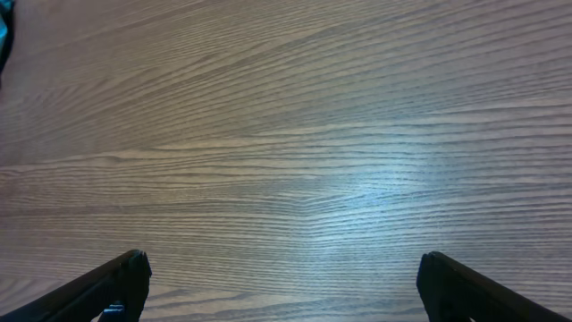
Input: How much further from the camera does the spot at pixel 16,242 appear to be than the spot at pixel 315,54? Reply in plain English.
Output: My estimate is 72 millimeters.
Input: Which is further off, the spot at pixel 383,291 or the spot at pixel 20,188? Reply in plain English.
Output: That would be the spot at pixel 20,188.
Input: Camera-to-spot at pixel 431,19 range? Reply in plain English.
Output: Approximately 294 millimeters.
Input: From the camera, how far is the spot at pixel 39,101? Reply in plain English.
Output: That's 472 millimeters.
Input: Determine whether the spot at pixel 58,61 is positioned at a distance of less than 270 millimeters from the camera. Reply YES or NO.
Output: NO
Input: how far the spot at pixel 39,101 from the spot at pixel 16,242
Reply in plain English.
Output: It comes to 226 millimeters.
